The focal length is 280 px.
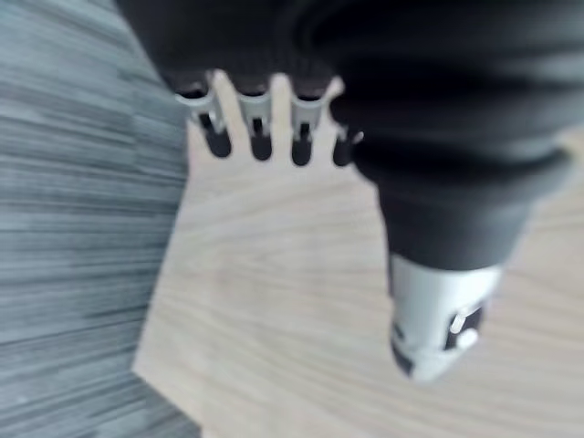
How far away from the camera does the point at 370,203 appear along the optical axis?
327mm

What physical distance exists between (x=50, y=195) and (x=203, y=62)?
58.8 cm

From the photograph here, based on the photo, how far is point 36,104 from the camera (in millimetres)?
486

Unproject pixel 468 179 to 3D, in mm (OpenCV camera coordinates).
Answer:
(34, -9, 55)

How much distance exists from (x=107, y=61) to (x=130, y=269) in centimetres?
43.4

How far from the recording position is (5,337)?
1.408 ft

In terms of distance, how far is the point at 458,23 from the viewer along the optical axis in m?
0.040

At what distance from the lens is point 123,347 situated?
21.40 inches

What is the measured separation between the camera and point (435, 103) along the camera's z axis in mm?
48

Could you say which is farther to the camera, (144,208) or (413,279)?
(144,208)

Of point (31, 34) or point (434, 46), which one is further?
point (31, 34)

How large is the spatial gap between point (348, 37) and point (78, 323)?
0.643 m

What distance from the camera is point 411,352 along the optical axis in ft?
0.347

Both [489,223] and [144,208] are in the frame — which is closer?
[489,223]

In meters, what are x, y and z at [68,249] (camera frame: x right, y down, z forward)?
(-0.416, 0.044, 0.500)

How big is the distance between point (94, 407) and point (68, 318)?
17.3 centimetres

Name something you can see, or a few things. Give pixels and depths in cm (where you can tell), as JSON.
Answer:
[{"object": "cabinet door", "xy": [300, 300]}, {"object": "carpet", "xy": [74, 183], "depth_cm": 51.4}]

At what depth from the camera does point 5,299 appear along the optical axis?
0.434 m
